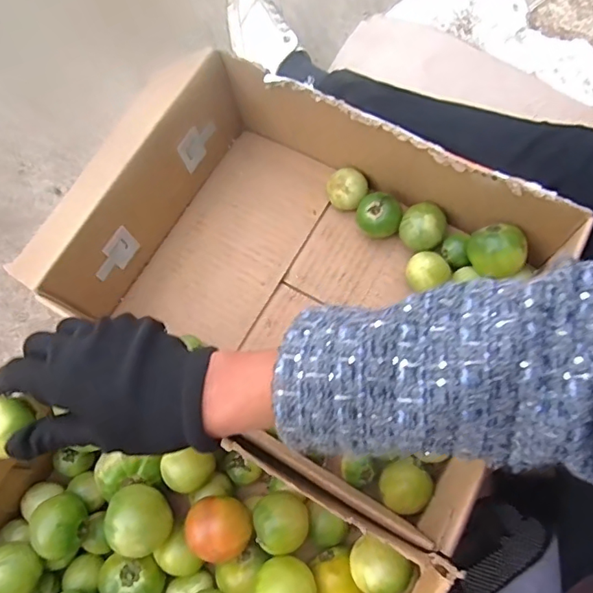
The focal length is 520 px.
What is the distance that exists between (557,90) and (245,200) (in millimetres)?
358

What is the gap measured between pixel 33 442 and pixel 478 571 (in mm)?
365

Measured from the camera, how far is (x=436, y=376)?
0.255 meters

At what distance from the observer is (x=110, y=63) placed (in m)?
0.713

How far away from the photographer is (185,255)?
0.523 meters

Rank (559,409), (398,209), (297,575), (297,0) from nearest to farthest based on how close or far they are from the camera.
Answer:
(559,409) → (297,575) → (398,209) → (297,0)

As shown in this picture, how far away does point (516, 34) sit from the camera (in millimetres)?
599

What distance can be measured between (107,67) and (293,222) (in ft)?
1.302

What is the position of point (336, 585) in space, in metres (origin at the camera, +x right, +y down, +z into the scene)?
(0.029, 0.214, 0.382)

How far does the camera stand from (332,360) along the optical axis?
26.7 cm

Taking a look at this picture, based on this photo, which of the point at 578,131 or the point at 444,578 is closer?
the point at 444,578

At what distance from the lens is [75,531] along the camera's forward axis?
401 mm

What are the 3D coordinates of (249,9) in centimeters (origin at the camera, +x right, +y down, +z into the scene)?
(-5.5, -33.2, 60.0)

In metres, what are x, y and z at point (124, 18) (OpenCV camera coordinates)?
(-0.243, -0.394, 0.737)

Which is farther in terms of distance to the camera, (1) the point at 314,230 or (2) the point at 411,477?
(1) the point at 314,230

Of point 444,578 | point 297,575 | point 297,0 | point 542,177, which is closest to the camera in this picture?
point 444,578

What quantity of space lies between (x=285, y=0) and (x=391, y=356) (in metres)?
0.645

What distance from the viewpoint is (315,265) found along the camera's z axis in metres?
0.513

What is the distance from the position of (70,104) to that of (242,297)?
40.5cm

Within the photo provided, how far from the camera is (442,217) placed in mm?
476

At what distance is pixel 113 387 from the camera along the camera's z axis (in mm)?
277

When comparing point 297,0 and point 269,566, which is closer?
point 269,566

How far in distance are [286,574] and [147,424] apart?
6.80 inches
